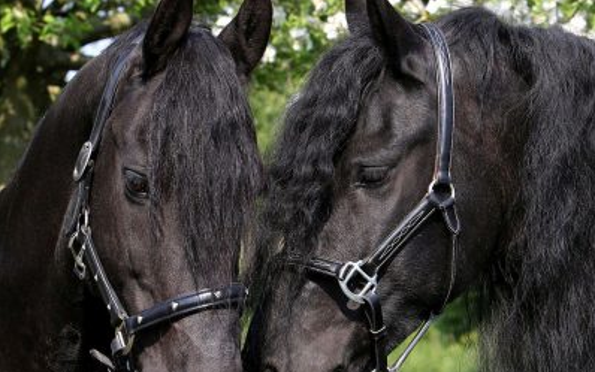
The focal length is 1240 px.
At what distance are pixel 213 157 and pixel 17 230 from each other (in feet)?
2.31

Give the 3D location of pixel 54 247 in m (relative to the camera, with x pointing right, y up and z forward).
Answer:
(-0.59, -0.15, 3.04)

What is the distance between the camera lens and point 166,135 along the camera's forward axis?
2.74 meters

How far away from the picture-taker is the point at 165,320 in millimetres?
2707

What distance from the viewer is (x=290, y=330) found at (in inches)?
116

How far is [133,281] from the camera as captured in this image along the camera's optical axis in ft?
9.14

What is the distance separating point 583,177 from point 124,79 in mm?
1103

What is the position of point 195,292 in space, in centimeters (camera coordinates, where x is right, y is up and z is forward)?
(-22, -23, 270)

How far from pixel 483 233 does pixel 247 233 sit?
584 mm

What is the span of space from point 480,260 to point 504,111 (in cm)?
37

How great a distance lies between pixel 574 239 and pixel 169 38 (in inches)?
41.7

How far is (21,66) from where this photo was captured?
7.43 metres

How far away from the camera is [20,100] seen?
743 centimetres

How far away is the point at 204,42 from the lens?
2.90 m

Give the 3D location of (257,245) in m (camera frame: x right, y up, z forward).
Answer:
(-0.10, -0.15, 3.03)

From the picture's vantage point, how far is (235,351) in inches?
107

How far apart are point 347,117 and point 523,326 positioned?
0.68m

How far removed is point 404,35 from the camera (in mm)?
2958
